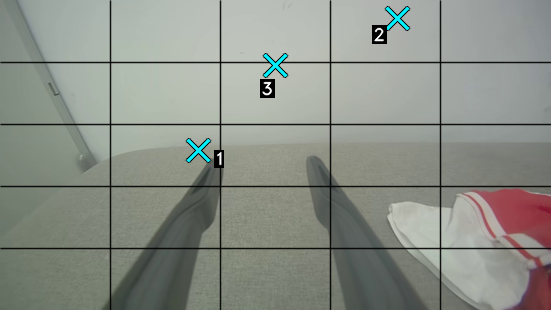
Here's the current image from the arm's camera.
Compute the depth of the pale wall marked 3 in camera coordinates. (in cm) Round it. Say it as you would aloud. Fifty-two centimetres.
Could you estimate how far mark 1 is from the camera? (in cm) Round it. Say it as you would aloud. Forty-two centimetres.
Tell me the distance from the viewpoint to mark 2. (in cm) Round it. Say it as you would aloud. Forty-six centimetres.
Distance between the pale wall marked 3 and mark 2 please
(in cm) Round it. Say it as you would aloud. Thirty centimetres.
